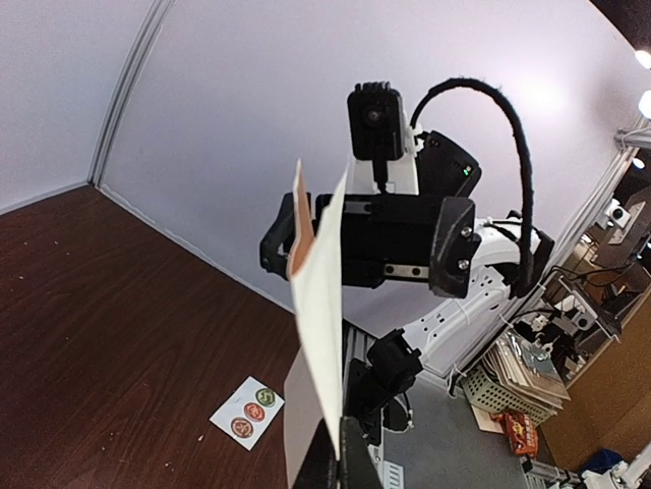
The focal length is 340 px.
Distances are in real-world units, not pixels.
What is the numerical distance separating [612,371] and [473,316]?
2670mm

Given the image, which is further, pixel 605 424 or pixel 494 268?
pixel 605 424

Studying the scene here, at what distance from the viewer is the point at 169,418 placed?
361 millimetres

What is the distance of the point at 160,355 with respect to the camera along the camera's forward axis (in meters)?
0.43

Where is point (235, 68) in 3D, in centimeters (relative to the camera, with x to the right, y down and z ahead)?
(-20.1, -37.6, 60.5)

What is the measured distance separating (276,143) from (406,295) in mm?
426

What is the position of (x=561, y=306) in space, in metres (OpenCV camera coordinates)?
(0.549, 0.124, 0.697)

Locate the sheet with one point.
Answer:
(320,294)

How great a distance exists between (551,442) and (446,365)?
2469 mm

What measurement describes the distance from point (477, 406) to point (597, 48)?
87.4 cm

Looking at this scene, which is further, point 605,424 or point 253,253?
point 605,424

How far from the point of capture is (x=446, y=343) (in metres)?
0.77

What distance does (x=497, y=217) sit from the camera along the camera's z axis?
25.80 inches

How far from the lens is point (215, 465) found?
13.48 inches

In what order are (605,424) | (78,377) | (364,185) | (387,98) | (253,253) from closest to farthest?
1. (387,98)
2. (364,185)
3. (78,377)
4. (253,253)
5. (605,424)

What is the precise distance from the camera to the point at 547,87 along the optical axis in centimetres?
54.5

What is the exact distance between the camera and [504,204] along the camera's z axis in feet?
2.11

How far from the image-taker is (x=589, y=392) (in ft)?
7.05
